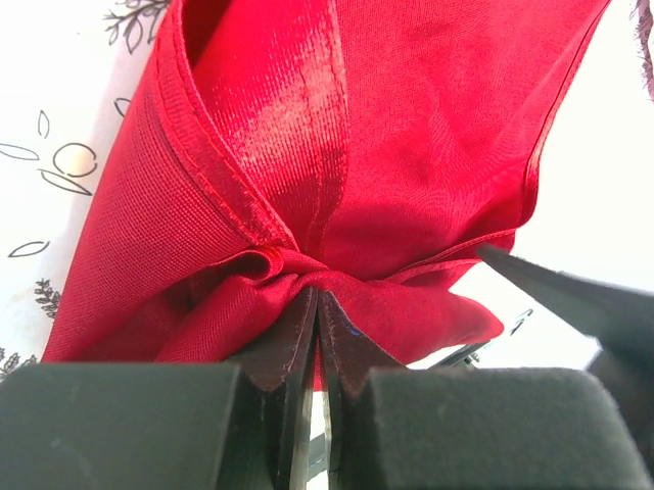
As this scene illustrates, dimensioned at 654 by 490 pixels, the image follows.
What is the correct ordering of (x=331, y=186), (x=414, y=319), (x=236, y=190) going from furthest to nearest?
(x=414, y=319), (x=331, y=186), (x=236, y=190)

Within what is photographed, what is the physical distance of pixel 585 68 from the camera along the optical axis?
199mm

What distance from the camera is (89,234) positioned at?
0.085 m

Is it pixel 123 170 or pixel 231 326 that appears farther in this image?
pixel 231 326

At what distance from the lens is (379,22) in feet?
0.350

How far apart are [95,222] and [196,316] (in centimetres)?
3.4

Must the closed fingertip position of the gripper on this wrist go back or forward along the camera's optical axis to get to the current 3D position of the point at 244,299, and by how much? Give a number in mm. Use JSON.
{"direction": "back", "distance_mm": 46}

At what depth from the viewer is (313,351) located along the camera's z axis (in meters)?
0.086

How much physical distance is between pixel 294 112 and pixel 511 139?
139 mm

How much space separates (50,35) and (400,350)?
0.169m

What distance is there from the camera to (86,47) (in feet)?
0.215

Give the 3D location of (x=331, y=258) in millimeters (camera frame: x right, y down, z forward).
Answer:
(5, 4, 159)

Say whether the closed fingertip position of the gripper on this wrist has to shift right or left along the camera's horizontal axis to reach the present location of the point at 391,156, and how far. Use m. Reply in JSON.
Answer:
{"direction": "right", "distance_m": 0.027}

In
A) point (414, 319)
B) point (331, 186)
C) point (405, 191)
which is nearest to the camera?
point (331, 186)

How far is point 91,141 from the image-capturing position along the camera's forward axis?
0.075 meters

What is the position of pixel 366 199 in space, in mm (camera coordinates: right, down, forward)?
(17, -18, 146)

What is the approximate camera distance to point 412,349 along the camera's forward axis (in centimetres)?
19.2

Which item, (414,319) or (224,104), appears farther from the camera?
(414,319)

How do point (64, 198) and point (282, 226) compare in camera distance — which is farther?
point (282, 226)

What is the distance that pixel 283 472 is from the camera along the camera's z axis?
0.199 ft

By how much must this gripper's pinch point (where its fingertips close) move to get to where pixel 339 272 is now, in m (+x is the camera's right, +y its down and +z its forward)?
(0.009, -0.009, 0.008)

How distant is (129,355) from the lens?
0.362 ft

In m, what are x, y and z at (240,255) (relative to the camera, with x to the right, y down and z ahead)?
(-0.021, 0.002, 0.108)

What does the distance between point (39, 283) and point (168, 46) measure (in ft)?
0.188

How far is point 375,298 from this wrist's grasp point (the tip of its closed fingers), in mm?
34

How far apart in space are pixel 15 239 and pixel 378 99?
10.1cm

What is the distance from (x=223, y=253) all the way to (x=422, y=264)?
138 mm
